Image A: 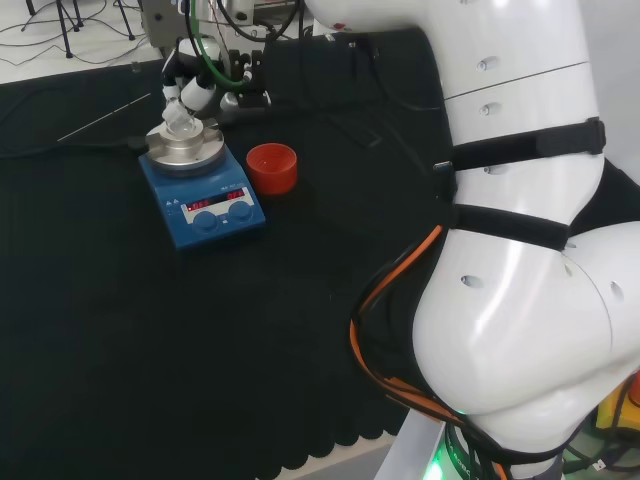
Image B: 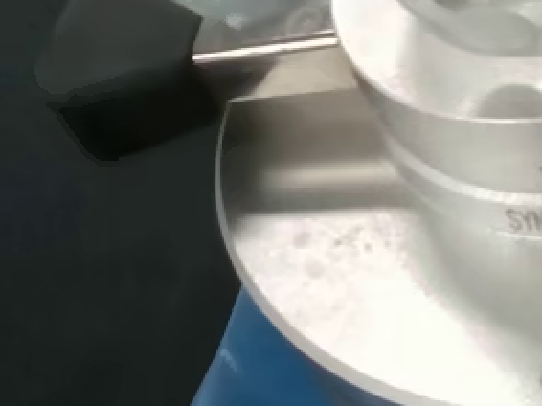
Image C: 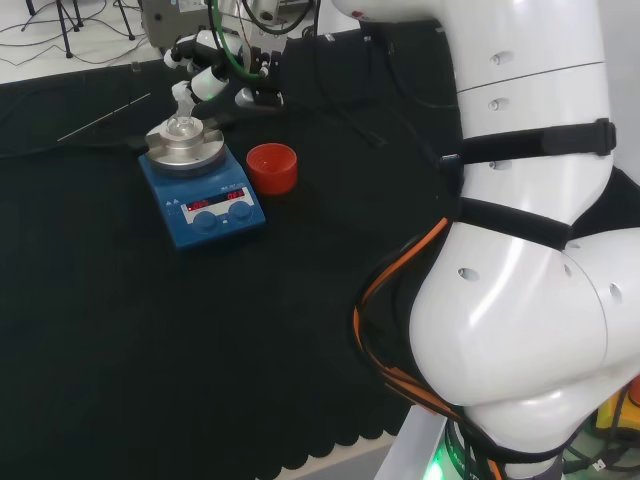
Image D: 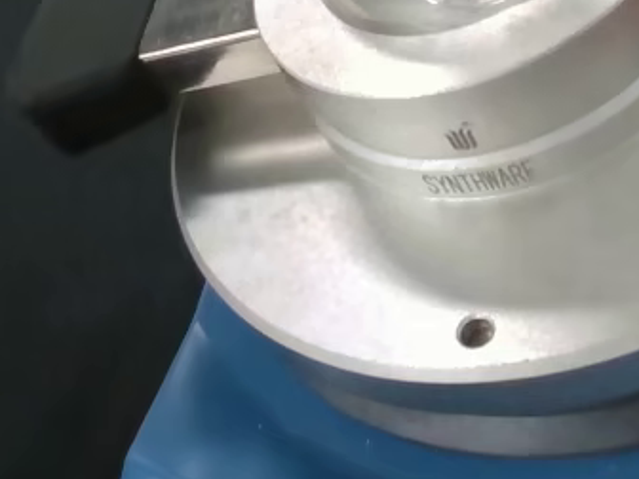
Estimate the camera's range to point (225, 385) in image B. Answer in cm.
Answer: ~23.2 centimeters
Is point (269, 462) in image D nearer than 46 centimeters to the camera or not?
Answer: Yep
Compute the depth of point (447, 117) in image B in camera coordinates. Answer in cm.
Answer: ~17.1 centimeters
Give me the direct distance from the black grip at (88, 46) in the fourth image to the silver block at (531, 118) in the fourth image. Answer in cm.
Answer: ~9.3 centimeters
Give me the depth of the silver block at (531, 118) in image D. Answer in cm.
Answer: ~17.9 centimeters
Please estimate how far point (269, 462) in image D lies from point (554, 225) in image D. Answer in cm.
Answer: ~7.4 centimeters
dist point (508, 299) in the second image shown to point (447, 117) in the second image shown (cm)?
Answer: ~3.1 centimeters
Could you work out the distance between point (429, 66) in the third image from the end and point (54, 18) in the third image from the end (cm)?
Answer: ~29.5 centimeters
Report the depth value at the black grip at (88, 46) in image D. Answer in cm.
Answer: ~22.6 centimeters
